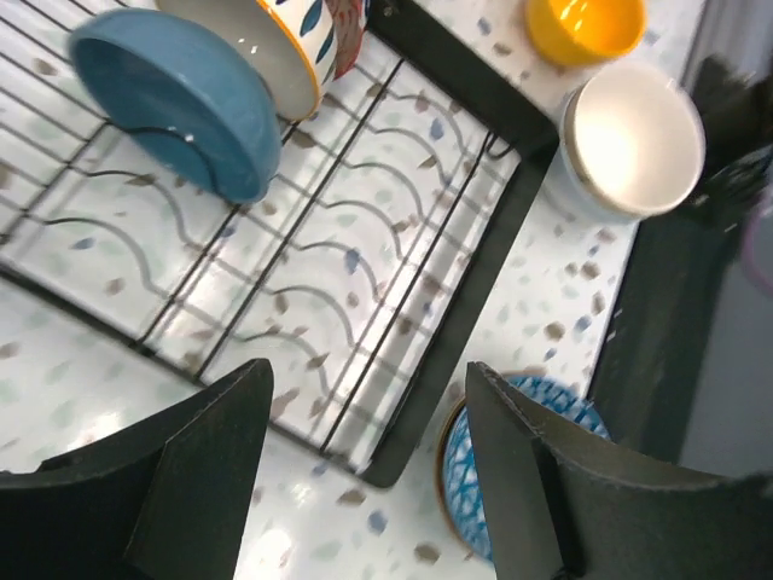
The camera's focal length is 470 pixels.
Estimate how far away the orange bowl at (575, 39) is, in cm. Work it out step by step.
Actual span ≈ 9.9 cm
Edges: (528, 33), (643, 33)
Span in pixels = 643 - 528 = 115 px
Distance from the camera = focal length * actual span / span in pixels = 470 * 9.9 / 115 = 40.5 cm
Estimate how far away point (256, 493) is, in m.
0.302
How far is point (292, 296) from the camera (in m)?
0.328
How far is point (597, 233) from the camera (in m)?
0.435
